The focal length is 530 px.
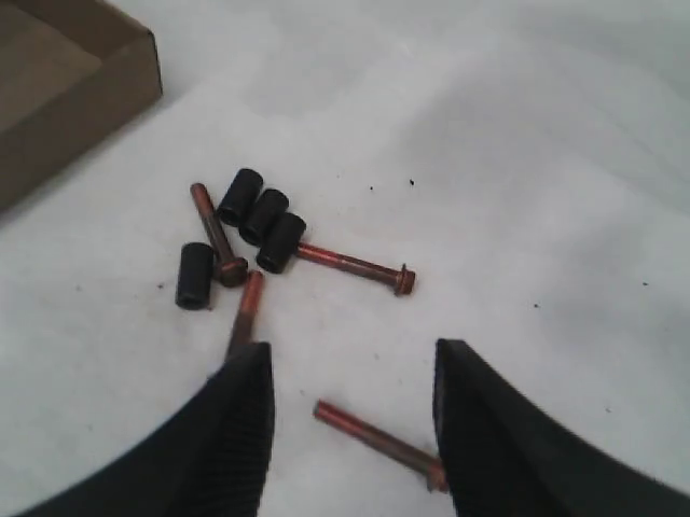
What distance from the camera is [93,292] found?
0.292 metres

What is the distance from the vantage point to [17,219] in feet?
1.012

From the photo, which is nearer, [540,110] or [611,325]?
[611,325]

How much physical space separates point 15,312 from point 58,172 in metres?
0.093

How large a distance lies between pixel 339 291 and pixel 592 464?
0.245 metres

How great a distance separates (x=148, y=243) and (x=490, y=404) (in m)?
0.266

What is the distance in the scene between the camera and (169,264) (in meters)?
0.307

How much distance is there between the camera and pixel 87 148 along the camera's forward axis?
0.315 meters

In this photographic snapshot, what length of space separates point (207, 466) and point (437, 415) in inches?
2.30

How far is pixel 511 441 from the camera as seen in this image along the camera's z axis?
0.250ft

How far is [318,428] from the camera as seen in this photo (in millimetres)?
270

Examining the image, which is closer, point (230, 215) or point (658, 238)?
point (230, 215)

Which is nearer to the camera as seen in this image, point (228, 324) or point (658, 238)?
point (228, 324)

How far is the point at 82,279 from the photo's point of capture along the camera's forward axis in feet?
0.968

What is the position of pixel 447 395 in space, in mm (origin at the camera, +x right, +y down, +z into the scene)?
(20, 31, 104)

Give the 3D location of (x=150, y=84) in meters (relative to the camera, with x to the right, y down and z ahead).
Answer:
(-0.120, -0.093, 0.329)

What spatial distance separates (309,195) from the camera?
347 mm
